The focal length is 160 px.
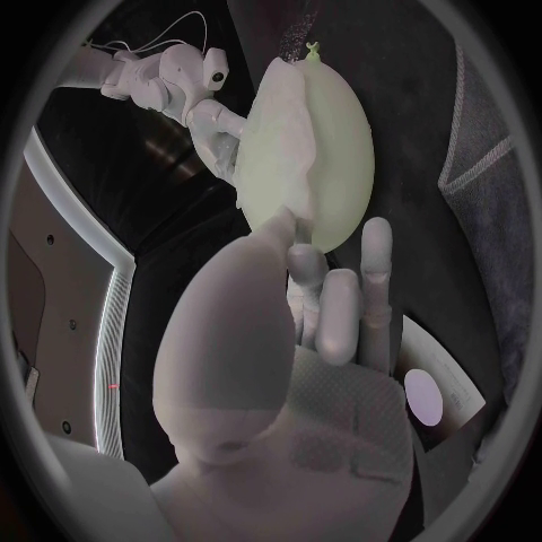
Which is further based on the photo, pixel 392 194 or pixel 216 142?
pixel 216 142

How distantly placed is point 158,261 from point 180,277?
0.31m

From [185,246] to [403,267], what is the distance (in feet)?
3.32

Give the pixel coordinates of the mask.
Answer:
(271, 153)

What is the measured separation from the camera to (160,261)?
0.90 meters

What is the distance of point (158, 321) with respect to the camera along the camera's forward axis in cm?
74.2

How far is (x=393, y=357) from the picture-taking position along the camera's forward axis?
7.63 inches

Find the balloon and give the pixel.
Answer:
(333, 158)

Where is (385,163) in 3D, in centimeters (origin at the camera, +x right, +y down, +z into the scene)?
(10.8, -8.3, 10.9)

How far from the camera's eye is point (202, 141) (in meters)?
0.19

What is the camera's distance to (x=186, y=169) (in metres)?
0.81

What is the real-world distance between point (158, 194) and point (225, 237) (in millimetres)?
597

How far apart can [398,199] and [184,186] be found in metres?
1.12

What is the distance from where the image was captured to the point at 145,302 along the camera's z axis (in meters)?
0.84

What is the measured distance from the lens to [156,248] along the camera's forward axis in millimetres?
967

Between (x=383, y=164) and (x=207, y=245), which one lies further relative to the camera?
(x=207, y=245)

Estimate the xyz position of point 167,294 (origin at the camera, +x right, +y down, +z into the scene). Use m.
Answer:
(-0.635, 0.110, 0.786)

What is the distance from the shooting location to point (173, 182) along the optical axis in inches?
32.29

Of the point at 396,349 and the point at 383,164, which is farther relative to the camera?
the point at 396,349
